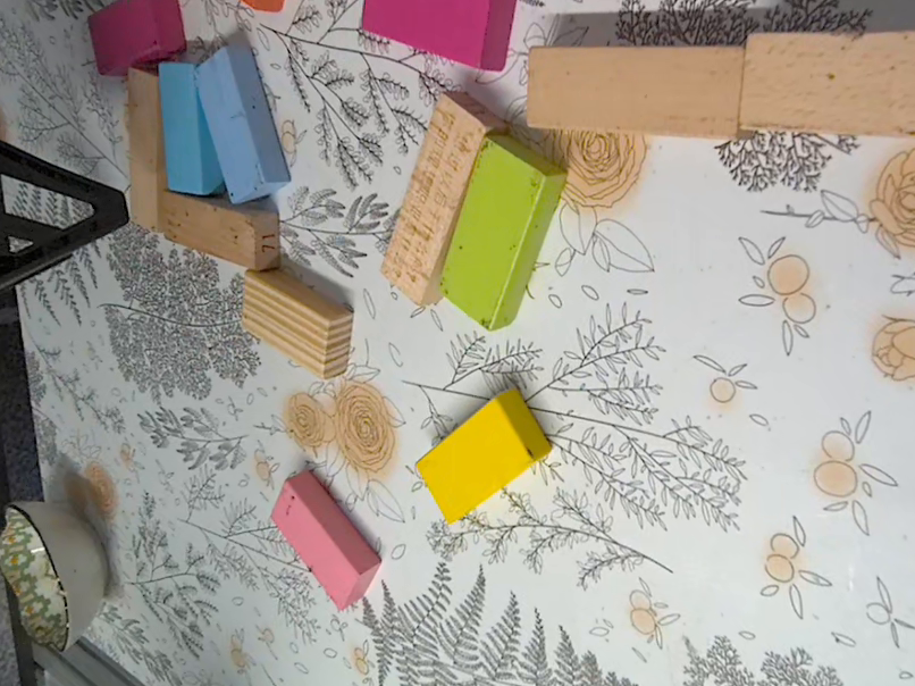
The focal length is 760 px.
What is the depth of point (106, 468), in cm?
51.5
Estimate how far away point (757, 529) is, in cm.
25.8
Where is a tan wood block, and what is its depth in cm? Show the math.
Position in the image: (431, 201)
Edge pixels: (403, 292), (476, 101)
Size in pixels = √((476 − 403)² + (292 − 101)²) = 204 px
Physical size ≈ 7.7 cm
Distance from the camera = focal length × physical size / size in pixels = 760 × 7.7 / 204 = 28.7 cm
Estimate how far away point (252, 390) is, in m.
0.405
